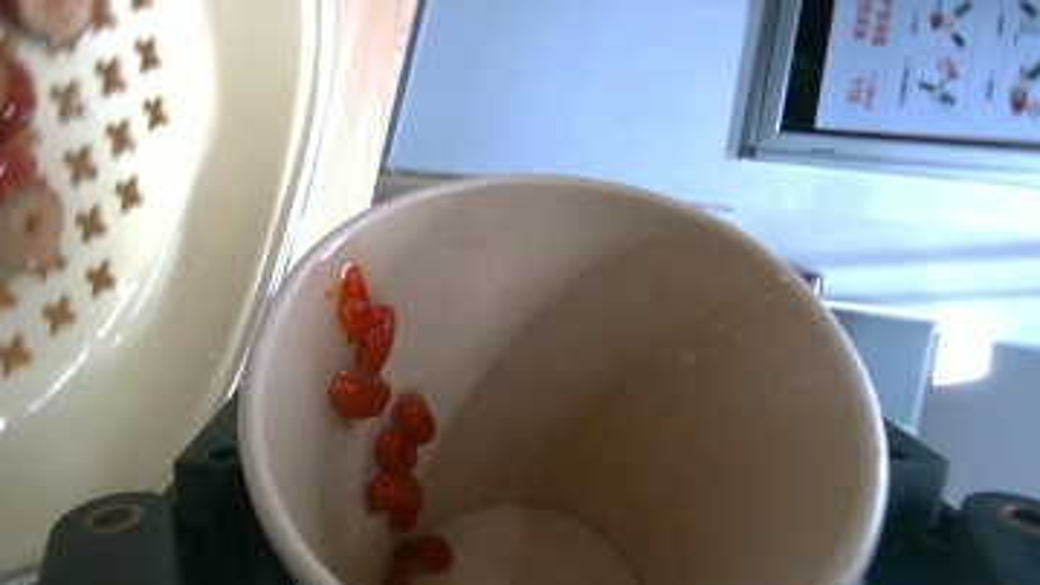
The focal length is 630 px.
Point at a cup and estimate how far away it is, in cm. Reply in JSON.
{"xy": [653, 470], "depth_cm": 11.6}
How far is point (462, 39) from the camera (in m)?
1.573
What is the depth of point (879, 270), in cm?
160.6
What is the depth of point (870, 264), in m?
1.575
